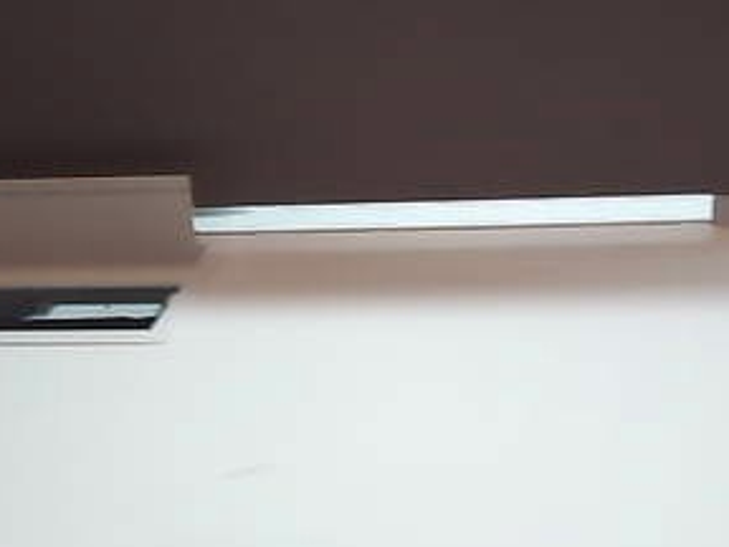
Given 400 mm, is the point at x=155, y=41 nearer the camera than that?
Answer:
No.
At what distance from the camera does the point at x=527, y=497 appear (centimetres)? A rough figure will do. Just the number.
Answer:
45
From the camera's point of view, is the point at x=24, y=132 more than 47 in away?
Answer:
No.
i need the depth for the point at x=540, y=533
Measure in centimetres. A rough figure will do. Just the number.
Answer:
42
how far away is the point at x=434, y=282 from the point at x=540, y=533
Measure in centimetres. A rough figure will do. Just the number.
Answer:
24
